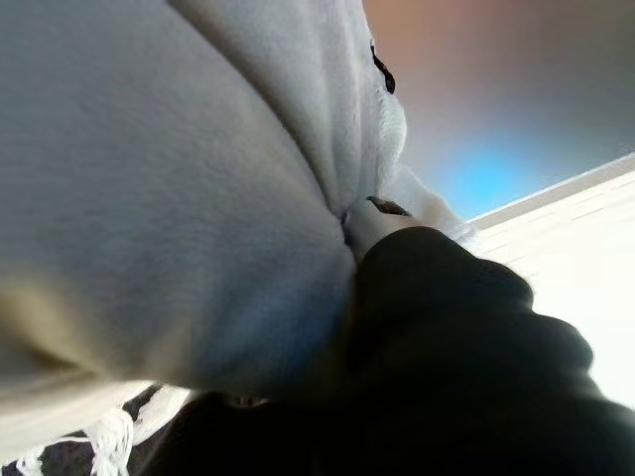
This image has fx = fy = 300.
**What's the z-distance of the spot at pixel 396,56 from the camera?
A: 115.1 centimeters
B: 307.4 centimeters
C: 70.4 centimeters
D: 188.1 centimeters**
C

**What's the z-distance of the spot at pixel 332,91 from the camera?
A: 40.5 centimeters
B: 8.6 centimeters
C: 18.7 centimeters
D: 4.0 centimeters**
B

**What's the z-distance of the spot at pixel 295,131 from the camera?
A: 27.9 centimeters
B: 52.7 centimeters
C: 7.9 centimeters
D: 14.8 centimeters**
C

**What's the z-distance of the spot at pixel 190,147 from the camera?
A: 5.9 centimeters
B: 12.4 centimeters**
A

